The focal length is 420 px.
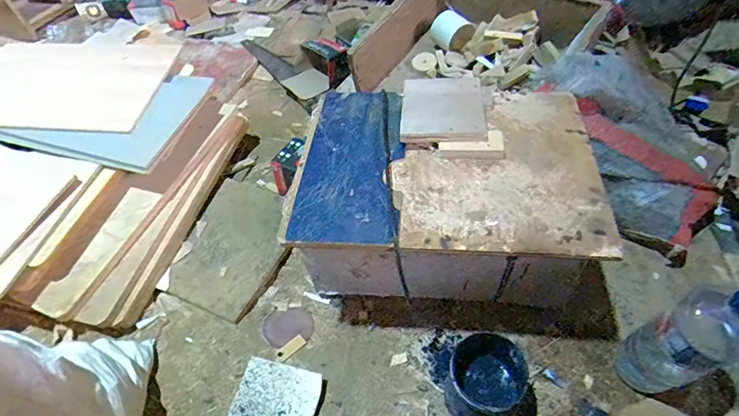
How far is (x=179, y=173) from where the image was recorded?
872mm

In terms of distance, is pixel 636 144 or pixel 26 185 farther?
pixel 636 144

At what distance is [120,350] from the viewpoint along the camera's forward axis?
68.5 cm

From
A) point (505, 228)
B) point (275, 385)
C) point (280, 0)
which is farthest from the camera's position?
point (280, 0)

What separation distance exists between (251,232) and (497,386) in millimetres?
547

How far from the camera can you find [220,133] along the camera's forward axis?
96.8cm

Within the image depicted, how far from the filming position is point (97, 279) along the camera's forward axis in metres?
0.766

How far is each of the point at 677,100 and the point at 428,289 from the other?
705 millimetres

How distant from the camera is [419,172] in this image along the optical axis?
64.7cm

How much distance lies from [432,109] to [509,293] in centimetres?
35.8

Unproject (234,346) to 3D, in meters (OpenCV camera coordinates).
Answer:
(-0.239, 0.247, 0.753)

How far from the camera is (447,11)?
106.5 centimetres

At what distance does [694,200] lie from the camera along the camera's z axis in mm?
789

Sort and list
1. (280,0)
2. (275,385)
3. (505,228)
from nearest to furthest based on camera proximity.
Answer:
1. (505,228)
2. (275,385)
3. (280,0)

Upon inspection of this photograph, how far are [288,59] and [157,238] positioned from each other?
2.201 feet

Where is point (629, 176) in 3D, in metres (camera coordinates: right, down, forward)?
(0.483, -0.058, 0.787)

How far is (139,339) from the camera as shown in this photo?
2.494 feet

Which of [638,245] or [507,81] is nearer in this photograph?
[638,245]

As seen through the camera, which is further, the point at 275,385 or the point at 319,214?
the point at 275,385

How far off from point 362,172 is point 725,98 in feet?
2.929

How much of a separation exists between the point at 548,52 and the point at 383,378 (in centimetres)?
83.4

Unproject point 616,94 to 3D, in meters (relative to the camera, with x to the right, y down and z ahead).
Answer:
(0.453, -0.209, 0.779)

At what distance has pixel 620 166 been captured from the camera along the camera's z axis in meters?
0.779
